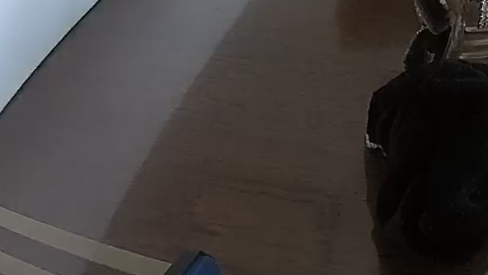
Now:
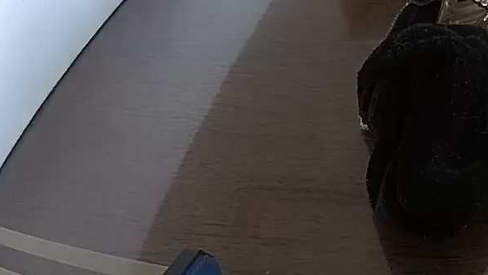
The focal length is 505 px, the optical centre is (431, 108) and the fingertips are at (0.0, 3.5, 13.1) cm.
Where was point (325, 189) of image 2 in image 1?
[330, 201]
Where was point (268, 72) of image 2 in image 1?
[274, 75]
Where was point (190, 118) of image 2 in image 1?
[191, 111]
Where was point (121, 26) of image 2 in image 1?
[120, 2]
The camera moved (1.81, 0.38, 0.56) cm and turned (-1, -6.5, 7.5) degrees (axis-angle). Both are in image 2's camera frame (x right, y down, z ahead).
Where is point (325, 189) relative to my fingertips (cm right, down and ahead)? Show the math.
Same point in image 1: (330, 201)
Lens distortion: small
Corrected for the turn = (330, 201) rotated by (1, 6.5, -7.5) degrees = (401, 199)
Parallax in x = 401 - 325 = 76 px
Pixels from centre = 401 - 431 = -30 px
Depth = (focal length · move right - pixels from centre · move ahead) / parallax = (505 · 1.81 - (-30) · 0.56) / 76 = (914.05 - (-16.8)) / 76 = 930.85 / 76 = 12.2 cm
Right of the camera = (x - centre x) · depth / focal length = (325 - 431) · 12.2 / 505 = -2.6 cm
Down from the camera = (y - centre y) · depth / focal length = (189 - 108) · 12.2 / 505 = 2.0 cm
From the fingertips = (right, down, depth) - fingertips = (-2.6, 2.0, 12.2) - (0.0, 3.5, 13.1) = (-2.6, -1.5, -0.9) cm
If I closed now, would that point be between the fingertips? maybe
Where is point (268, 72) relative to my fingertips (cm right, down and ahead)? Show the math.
Same point in image 1: (274, 75)
Lens distortion: small
Corrected for the turn = (274, 75) rotated by (1, 6.5, -7.5) degrees = (331, 84)
Parallax in x = 331 - 268 = 63 px
Pixels from centre = 331 - 431 = -100 px
Depth = (focal length · move right - pixels from centre · move ahead) / parallax = (505 · 1.81 - (-100) · 0.56) / 63 = (914.05 - (-56)) / 63 = 970.05 / 63 = 15.4 cm
Right of the camera ≈ -5.2 cm
Down from the camera ≈ -1.1 cm
From the fingertips = (right, down, depth) - fingertips = (-5.2, -1.1, 15.4) - (0.0, 3.5, 13.1) = (-5.2, -4.6, 2.3) cm
If I closed now, would that point be between the fingertips? no
